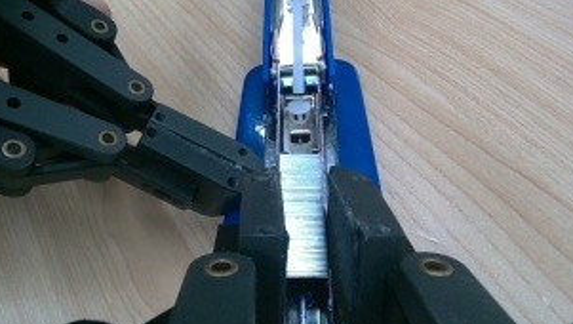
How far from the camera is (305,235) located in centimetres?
9.6

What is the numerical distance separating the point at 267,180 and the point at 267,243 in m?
0.022

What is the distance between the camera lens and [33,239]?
15.5cm

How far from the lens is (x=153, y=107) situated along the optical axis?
12.4 cm

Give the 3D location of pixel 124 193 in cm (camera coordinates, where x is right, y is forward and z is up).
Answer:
(-6.5, 16.3, -1.3)

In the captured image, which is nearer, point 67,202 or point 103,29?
point 103,29

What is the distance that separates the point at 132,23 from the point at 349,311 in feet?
0.640

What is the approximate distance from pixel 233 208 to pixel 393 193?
66 mm

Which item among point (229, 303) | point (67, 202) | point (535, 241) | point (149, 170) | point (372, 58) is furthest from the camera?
point (372, 58)

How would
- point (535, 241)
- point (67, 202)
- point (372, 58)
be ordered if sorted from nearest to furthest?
1. point (535, 241)
2. point (67, 202)
3. point (372, 58)

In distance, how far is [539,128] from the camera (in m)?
0.165

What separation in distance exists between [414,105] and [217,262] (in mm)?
130

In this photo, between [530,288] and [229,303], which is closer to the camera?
[229,303]

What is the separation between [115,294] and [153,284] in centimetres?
1.4

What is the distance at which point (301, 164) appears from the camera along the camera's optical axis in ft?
0.353

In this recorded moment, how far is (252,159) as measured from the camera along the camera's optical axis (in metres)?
0.113

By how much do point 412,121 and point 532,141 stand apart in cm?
4.5

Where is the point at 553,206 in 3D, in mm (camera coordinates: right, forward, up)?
(94, 148, -16)

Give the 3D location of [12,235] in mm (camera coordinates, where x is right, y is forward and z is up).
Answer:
(-108, 156, -29)

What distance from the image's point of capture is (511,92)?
176mm

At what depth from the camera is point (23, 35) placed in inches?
4.31

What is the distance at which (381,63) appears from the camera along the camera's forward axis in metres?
0.189

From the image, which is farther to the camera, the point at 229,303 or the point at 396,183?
the point at 396,183
